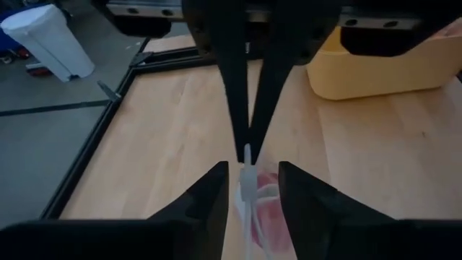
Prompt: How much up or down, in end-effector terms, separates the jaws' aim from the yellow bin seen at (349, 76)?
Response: Shift 0.010 m up to line up.

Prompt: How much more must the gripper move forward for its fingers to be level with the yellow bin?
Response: 0.310 m ahead.

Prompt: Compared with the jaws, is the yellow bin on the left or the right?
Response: From what I can see, right.

